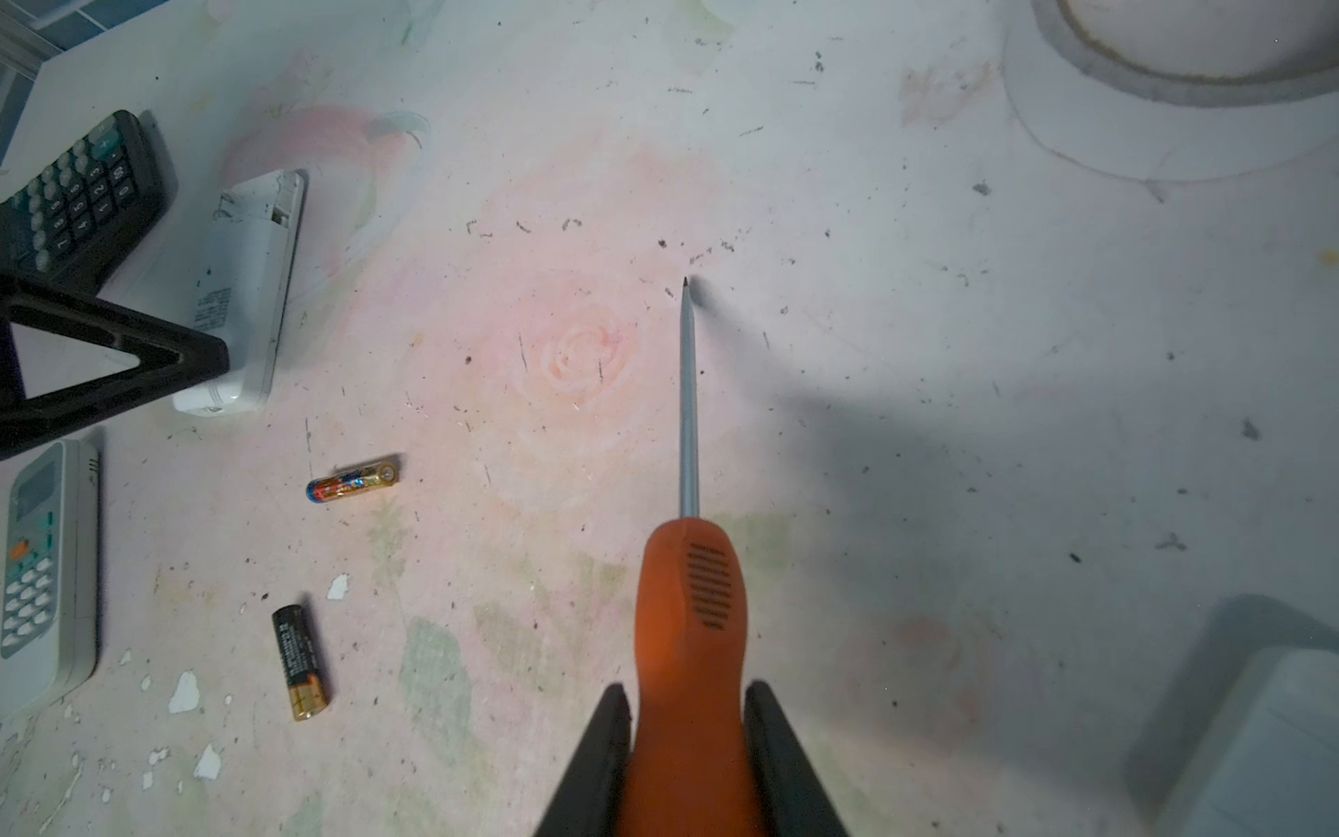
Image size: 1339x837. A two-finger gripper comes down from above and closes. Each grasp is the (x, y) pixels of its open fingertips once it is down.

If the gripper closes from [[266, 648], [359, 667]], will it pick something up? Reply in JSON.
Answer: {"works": false, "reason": "slips"}

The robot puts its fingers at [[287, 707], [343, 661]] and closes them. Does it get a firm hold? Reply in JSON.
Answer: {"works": true}

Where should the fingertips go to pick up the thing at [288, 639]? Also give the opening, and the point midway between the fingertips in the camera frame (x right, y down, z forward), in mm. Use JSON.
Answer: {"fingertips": [[289, 557], [329, 778]], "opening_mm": 89, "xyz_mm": [-156, 86, 197]}

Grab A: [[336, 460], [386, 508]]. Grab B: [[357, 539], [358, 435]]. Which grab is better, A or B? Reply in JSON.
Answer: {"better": "B", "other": "slips"}

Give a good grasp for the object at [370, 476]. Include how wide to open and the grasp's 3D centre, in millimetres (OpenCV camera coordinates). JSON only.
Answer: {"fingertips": [[358, 522], [362, 448]], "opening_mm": 31, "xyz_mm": [-141, 19, 207]}

